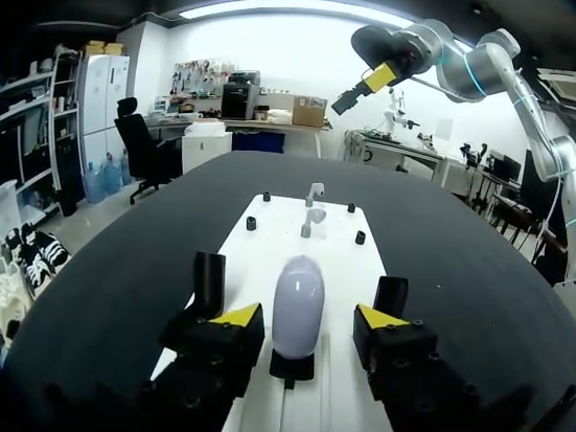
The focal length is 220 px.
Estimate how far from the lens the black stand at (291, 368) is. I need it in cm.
8.6
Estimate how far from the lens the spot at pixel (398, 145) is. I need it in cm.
194.7
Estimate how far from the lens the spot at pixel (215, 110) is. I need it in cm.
280.6
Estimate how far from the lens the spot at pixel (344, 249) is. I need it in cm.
22.1
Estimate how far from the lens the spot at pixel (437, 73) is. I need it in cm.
30.9
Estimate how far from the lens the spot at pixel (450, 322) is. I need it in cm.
13.8
